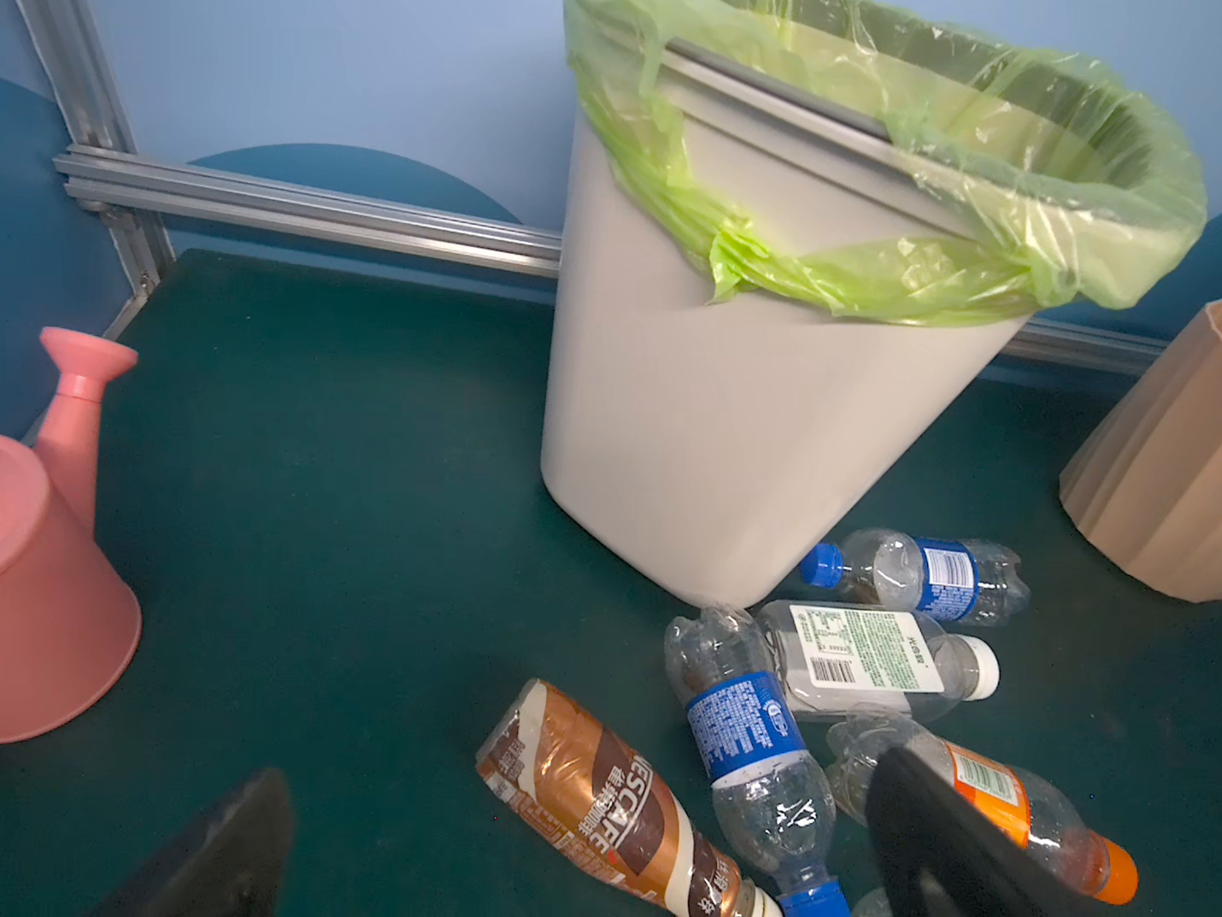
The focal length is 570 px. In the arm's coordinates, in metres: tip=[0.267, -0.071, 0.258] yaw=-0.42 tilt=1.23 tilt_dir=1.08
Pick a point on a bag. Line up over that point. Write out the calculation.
Bag: pixel (869, 283)
Spot straight below the gripper: below the picture
Error right in the picture ≈ 0.112 m
Error up in the picture ≈ 0.158 m
Picture right, in the arm's axes = (cos(yaw), sin(yaw)) = (cos(-0.42), sin(-0.42)) = (0.913, -0.408)
Picture up, in the arm's axes = (-sin(yaw), cos(yaw)) = (0.408, 0.913)
Move = error right × picture right + error up × picture up = 0.112 × (0.913, -0.408) + 0.158 × (0.408, 0.913) = (0.167, 0.099) m
Goal = tip + move = (0.267, -0.071) + (0.167, 0.099) = (0.434, 0.028) m
Distance to move = √(0.167² + 0.099²) = 0.194 m
Lined up already (within 0.02 m)? 0.194 ≥ 0.02, so no
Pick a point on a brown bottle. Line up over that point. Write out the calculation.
Brown bottle: pixel (638, 832)
Spot straight below the gripper: below the picture
Error right in the picture ≈ 0.077 m
Error up in the picture ≈ 0.039 m
Picture right, in the arm's axes = (cos(yaw), sin(yaw)) = (cos(-0.42), sin(-0.42)) = (0.913, -0.408)
Picture up, in the arm's axes = (-sin(yaw), cos(yaw)) = (0.408, 0.913)
Move = error right × picture right + error up × picture up = 0.077 × (0.913, -0.408) + 0.039 × (0.408, 0.913) = (0.086, 0.004) m
Goal = tip + move = (0.267, -0.071) + (0.086, 0.004) = (0.353, -0.067) m
Distance to move = √(0.086² + 0.004²) = 0.086 m
Lined up already (within 0.02 m)? 0.086 ≥ 0.02, so no
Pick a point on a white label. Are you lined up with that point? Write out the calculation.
White label: pixel (860, 646)
Spot straight below the gripper: below the picture
Error right in the picture ≈ 0.240 m
Error up in the picture ≈ 0.144 m
Picture right, in the arm's axes = (cos(yaw), sin(yaw)) = (cos(-0.42), sin(-0.42)) = (0.913, -0.408)
Picture up, in the arm's axes = (-sin(yaw), cos(yaw)) = (0.408, 0.913)
Move = error right × picture right + error up × picture up = 0.240 × (0.913, -0.408) + 0.144 × (0.408, 0.913) = (0.278, 0.034) m
Goal = tip + move = (0.267, -0.071) + (0.278, 0.034) = (0.545, -0.037) m
Distance to move = √(0.278² + 0.034²) = 0.280 m
Lined up (within 0.02 m)? 0.280 ≥ 0.02, so no
